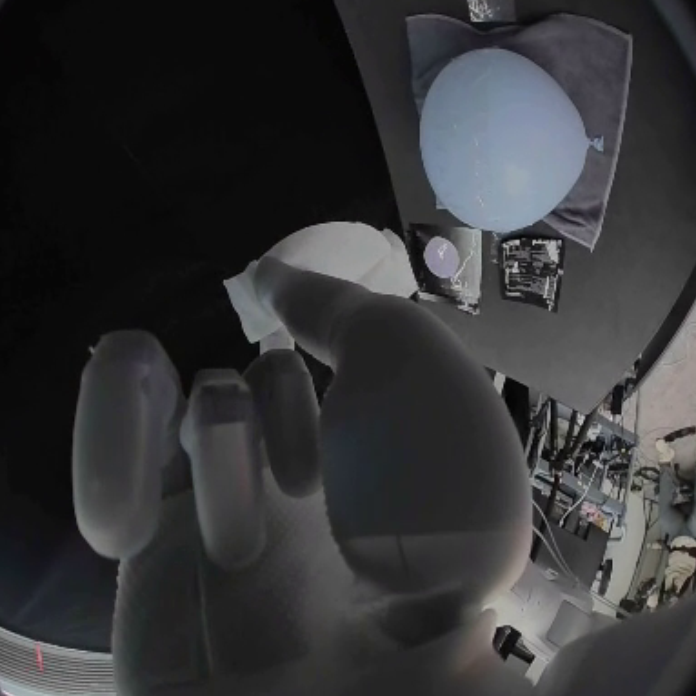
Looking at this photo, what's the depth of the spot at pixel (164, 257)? approximately 38.4 cm
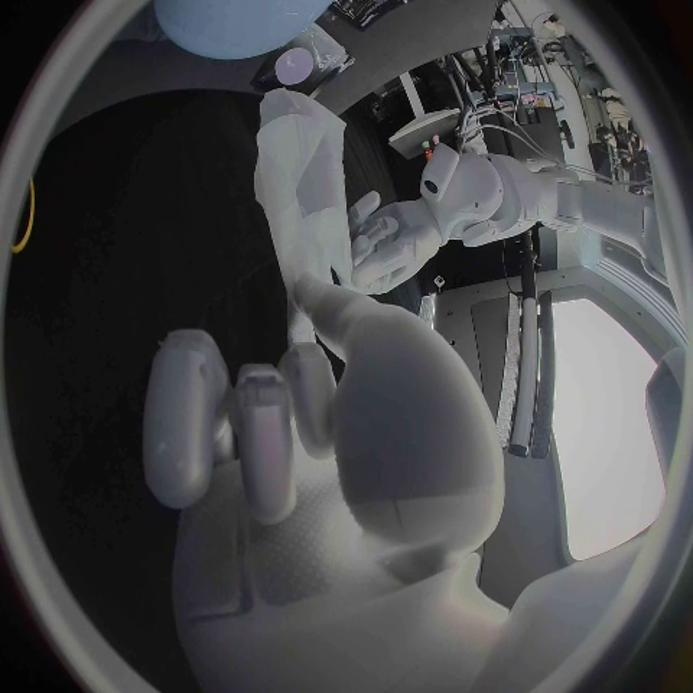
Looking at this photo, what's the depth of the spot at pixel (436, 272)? approximately 267.4 cm
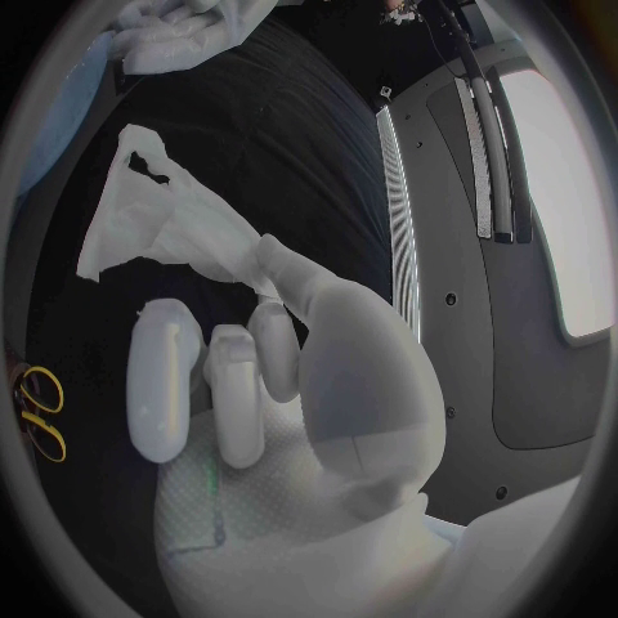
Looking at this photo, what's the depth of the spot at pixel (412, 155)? approximately 137.6 cm
